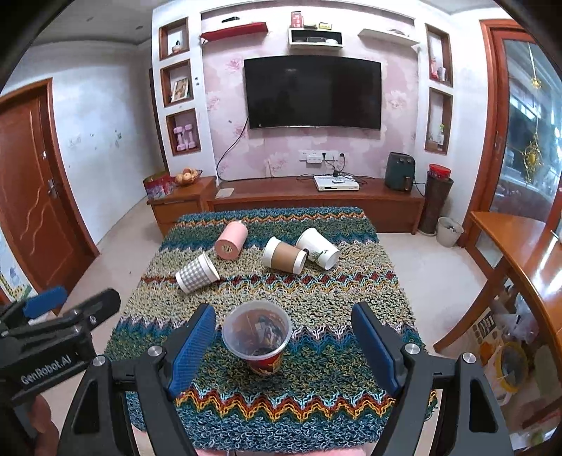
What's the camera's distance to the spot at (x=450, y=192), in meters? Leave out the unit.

1.559

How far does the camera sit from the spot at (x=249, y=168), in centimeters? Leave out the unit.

178.0

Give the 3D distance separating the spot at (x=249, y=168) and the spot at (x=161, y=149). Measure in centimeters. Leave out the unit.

198.9

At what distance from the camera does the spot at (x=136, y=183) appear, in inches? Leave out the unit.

92.1

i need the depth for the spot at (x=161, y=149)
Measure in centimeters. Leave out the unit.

268.0

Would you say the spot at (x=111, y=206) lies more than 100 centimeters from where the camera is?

Yep.

